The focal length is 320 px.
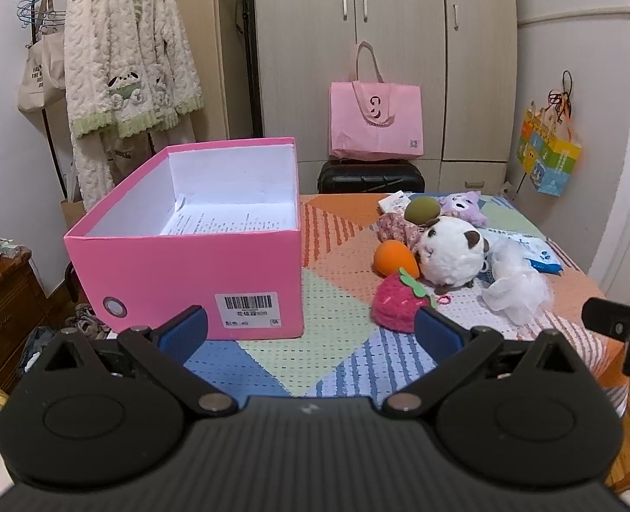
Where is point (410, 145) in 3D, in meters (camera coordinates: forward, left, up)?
(0.994, -0.321, 0.363)

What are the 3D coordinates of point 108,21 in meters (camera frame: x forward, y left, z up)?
(0.584, 0.586, 0.654)

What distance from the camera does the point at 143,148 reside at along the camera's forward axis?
119.5 centimetres

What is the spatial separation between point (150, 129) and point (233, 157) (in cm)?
64.8

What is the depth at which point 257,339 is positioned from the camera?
278mm

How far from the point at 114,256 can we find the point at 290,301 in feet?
0.48

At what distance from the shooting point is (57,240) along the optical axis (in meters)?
1.12

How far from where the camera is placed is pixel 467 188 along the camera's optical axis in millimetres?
1267

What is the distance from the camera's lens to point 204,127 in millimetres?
1196

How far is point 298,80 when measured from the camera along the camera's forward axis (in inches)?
39.71

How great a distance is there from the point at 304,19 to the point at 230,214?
85.4 centimetres

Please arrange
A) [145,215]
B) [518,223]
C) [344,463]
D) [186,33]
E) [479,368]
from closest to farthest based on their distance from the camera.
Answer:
[344,463], [479,368], [145,215], [518,223], [186,33]

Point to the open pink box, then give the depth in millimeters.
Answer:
(184, 265), 229 millimeters

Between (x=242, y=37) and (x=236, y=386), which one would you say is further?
(x=242, y=37)

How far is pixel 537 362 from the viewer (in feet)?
0.23

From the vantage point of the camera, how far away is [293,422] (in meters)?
0.06

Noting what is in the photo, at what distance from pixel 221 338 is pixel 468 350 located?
0.779ft

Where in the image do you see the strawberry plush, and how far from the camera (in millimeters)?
(397,301), 270 millimeters

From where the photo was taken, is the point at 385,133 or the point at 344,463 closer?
the point at 344,463
